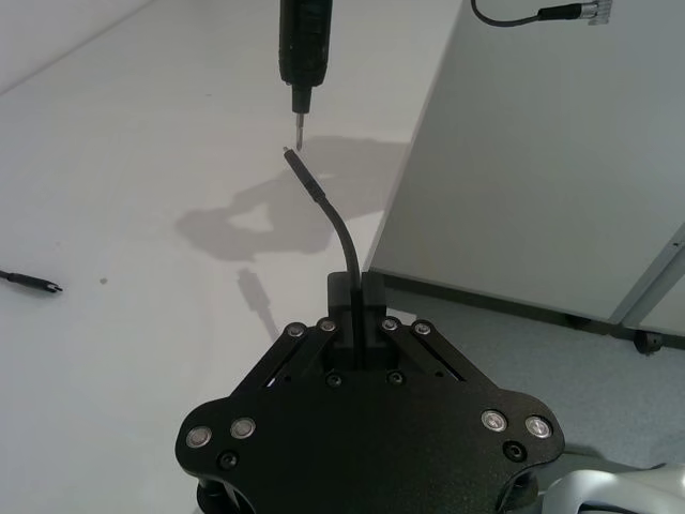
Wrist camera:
Is point <483, 297> farther from the camera than point <303, 300>?
Answer:
Yes
Work out which of the grey panel at <557, 161> and point <460, 209> is closer to the camera. Answer in a sentence.
Answer:
Comparing how far the grey panel at <557, 161> and point <460, 209> are from the camera, the nearer is the grey panel at <557, 161>.
does point <351, 421> sit closer to the lens than point <632, 437> does
Answer:
Yes
How much distance separates the camera from point <218, 431>? Answer in a sentence.
Answer:
Point <218, 431> is at a depth of 10.6 cm.
Tell me the distance between the camera and point <165, 80>. Answer in a sentence.
Answer:
The z-distance from the camera to point <165, 80> is 52.1 cm.
Say how far point <632, 437> is from the grey panel at <557, 161>. Answer in a sentence.
Answer:
The vector from point <632, 437> to the grey panel at <557, 161> has a length of 71.1 cm.
